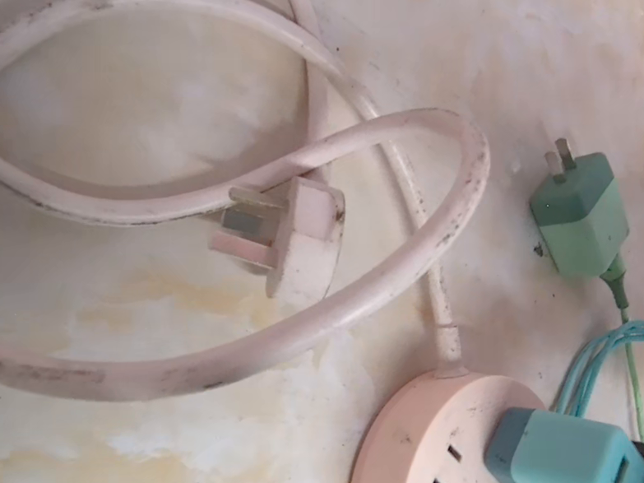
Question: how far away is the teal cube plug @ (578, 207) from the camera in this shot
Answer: 262 millimeters

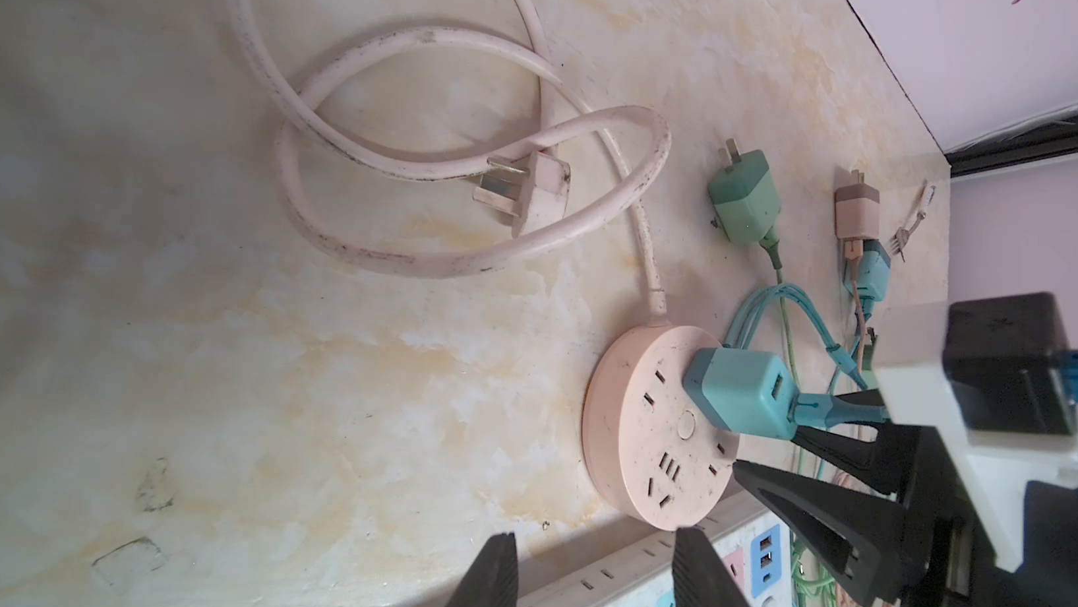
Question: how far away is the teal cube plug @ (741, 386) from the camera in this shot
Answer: 208 millimeters

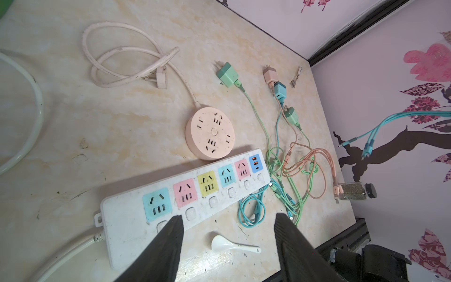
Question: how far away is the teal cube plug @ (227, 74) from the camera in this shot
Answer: 391 millimeters

